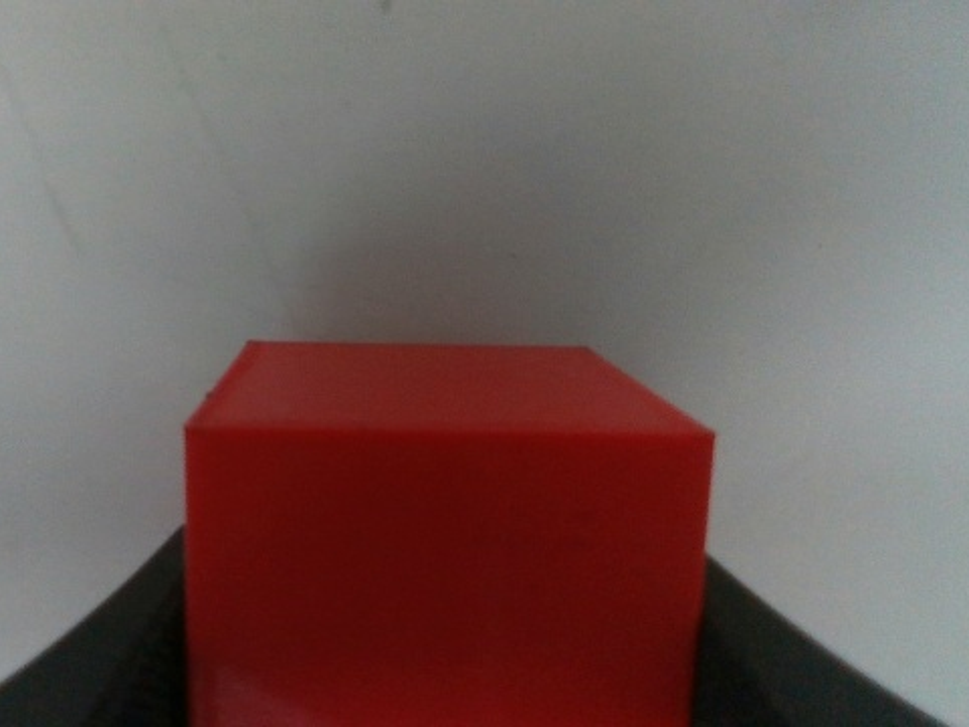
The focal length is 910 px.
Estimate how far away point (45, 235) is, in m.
0.14
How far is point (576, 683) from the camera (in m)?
0.10
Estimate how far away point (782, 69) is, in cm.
14.5
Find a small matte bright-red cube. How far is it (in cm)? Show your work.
Location: (447, 493)
Edge pixels: (186, 535), (703, 535)
Size in pixels = 703 - 186 = 517 px
Actual size ≈ 5.3 cm
Depth = focal length × actual size / size in pixels = 910 × 5.3 / 517 = 9.3 cm
